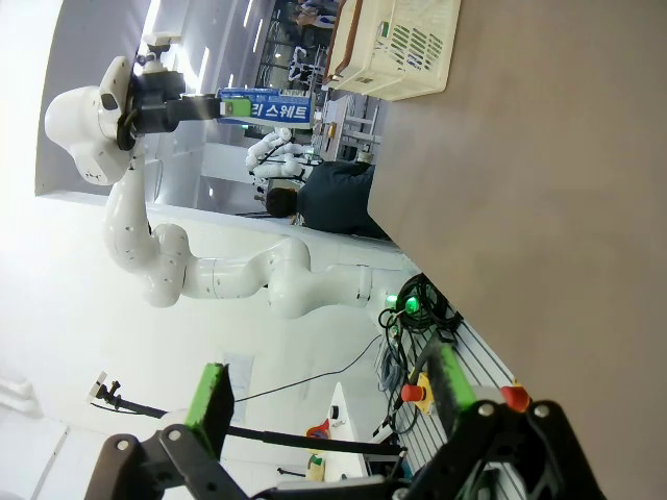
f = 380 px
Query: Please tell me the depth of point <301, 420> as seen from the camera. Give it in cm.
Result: 217.0 cm
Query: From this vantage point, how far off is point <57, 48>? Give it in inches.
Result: 55.2 in
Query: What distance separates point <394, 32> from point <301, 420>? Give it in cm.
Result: 213.7 cm
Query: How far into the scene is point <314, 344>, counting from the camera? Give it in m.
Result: 2.018 m
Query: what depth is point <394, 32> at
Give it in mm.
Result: 611 mm
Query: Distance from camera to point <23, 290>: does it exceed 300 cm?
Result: no
